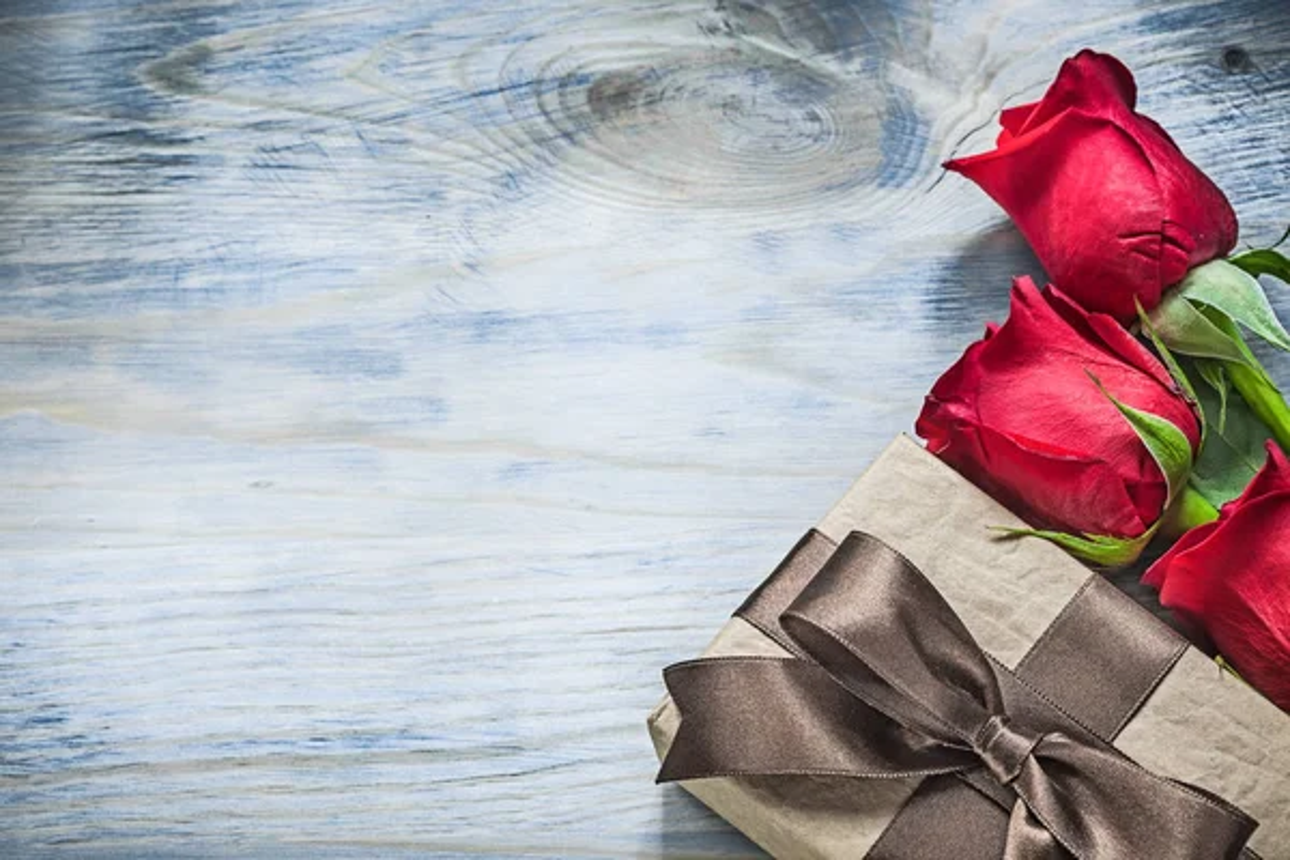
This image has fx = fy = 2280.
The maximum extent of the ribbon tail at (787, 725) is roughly 6.8 cm.
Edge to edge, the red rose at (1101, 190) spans 4.2 cm.
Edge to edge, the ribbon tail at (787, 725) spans 2.6 cm.
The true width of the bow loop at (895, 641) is 3.0 cm.
